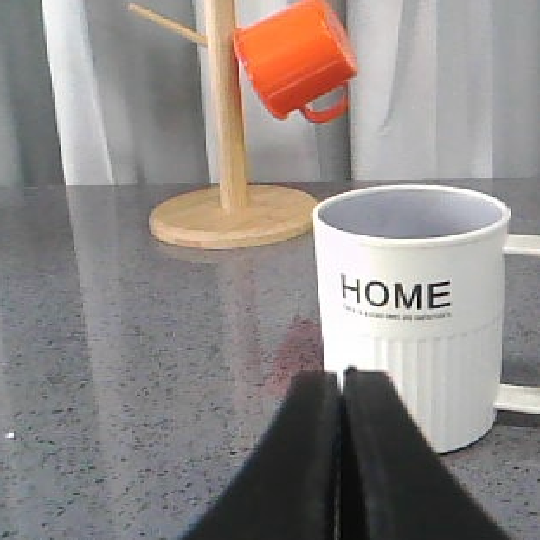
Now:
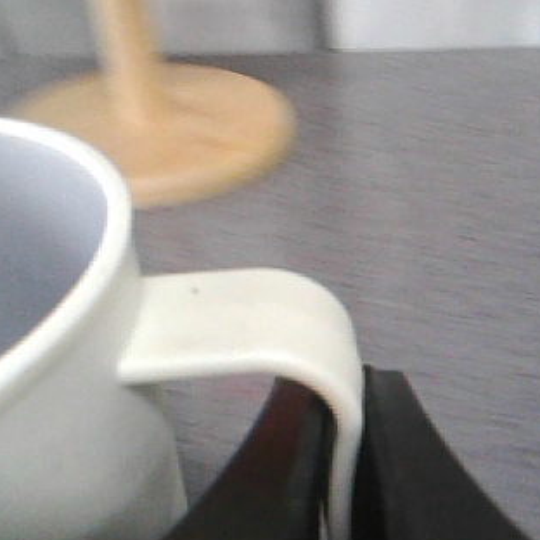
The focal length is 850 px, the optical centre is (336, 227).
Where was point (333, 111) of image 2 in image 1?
hidden
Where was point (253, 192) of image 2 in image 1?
[303, 246]
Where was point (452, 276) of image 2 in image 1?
hidden
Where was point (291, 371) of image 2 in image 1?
moved
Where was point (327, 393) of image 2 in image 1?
moved
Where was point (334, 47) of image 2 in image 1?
[354, 180]
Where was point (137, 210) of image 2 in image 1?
[236, 253]
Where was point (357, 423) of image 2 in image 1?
moved
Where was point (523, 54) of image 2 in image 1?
[475, 183]
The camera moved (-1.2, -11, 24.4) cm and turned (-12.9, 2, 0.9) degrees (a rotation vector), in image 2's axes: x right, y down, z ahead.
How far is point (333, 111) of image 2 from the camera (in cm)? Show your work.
In image 1: hidden, so can't triangulate
Depth by eye: about 43.1 cm
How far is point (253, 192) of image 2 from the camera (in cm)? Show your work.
In image 1: (303, 246)
Lens distortion: small
With the camera's turn undone = (303, 246) rotated by (12.9, -2, -0.9) degrees = (271, 53)
Disparity in y = 53 - 192 = -139 px
Pixels from centre = 53 - 227 = -174 px
Depth = (focal length * move down - pixels from centre * move ahead) / disparity = (850 * (-11) - (-174) * 24.4) / (-139) = (-9350 - (-4245.6)) / (-139) = -5104.4 / (-139) = 36.7 cm
